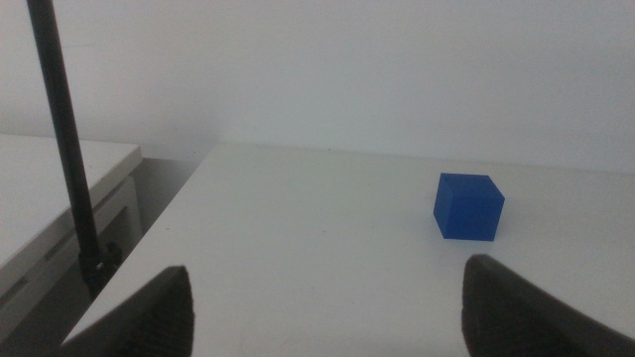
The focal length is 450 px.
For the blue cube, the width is 7.1 cm.
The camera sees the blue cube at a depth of 44.5 cm.
